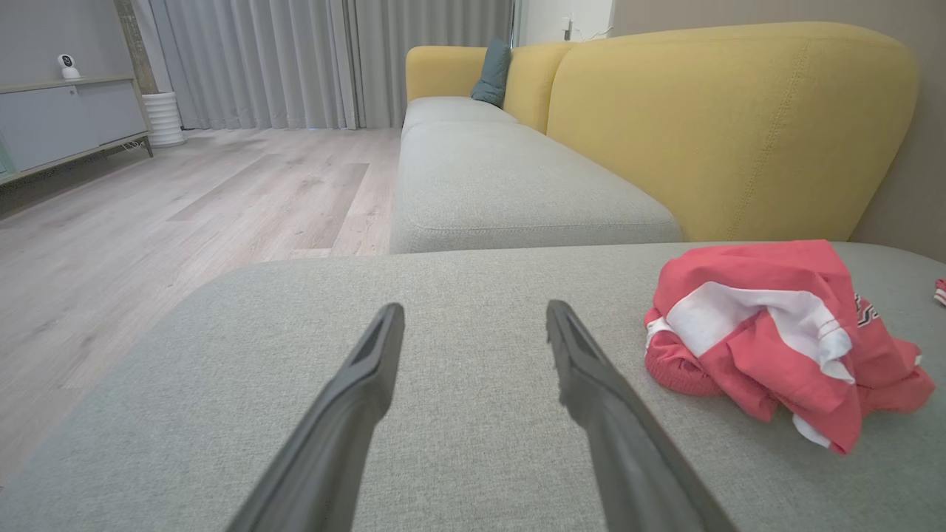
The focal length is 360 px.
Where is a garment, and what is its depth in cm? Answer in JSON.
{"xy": [766, 335], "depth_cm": 21.6}
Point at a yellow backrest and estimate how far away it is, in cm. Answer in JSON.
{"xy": [743, 117], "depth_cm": 59.9}
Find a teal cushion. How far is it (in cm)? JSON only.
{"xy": [488, 93], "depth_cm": 225.7}
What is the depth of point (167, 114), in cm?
254.3
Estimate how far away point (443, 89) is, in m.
2.587
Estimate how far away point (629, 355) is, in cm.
28.7
